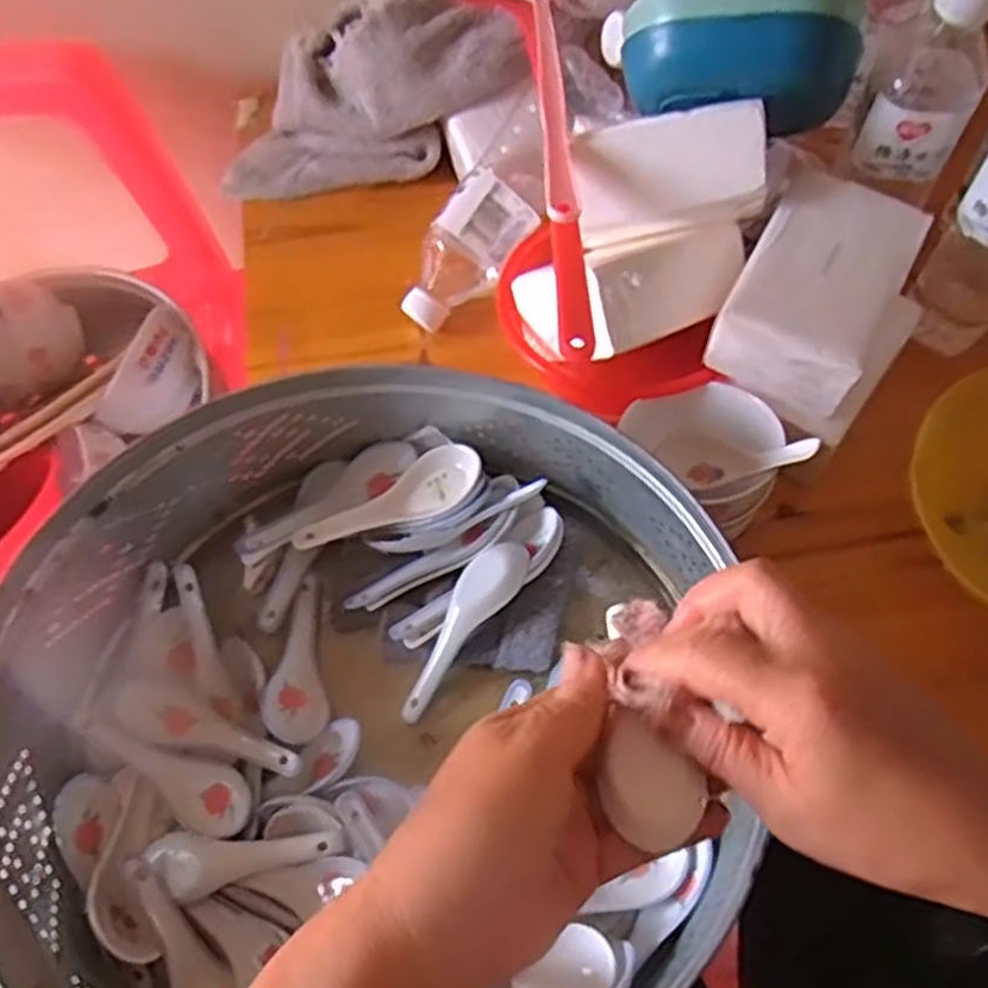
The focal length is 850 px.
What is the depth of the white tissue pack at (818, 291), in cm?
53.5
